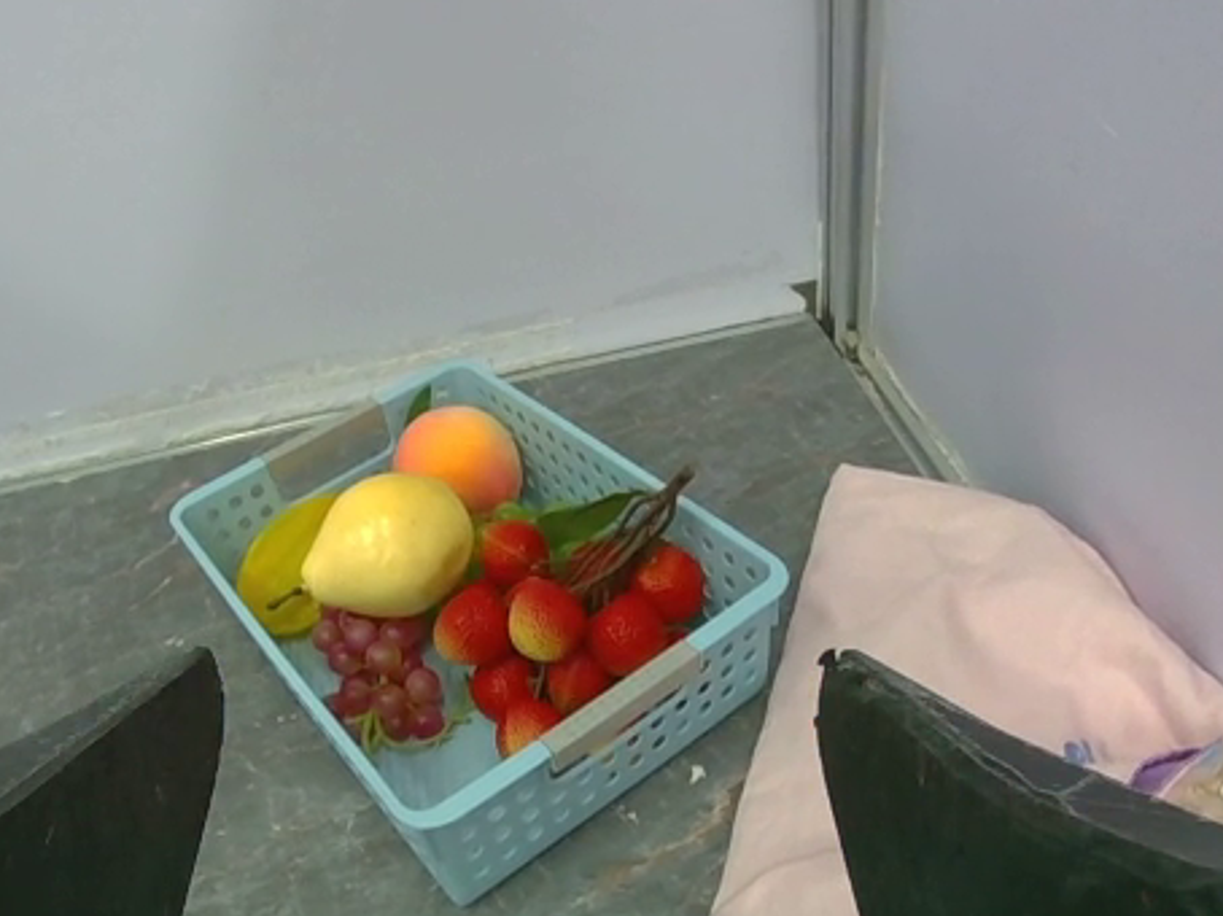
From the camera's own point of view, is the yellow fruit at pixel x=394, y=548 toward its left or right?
Left
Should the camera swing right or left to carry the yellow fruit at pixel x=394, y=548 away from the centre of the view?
Right
